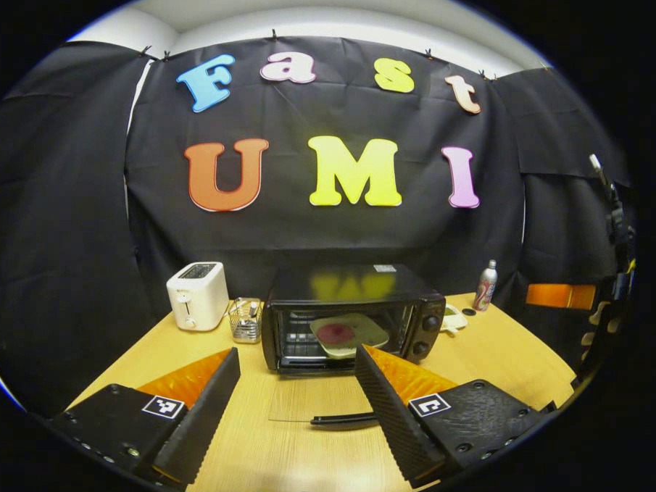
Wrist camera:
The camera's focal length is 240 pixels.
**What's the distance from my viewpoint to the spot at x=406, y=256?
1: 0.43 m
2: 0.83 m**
2

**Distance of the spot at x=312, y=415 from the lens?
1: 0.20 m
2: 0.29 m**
2

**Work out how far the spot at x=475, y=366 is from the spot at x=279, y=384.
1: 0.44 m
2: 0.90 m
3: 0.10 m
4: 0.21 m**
1

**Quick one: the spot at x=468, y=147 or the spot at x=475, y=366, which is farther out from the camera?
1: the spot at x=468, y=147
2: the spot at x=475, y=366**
1

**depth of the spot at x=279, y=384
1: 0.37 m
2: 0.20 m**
1

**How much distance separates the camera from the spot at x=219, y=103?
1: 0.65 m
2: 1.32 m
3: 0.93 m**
1

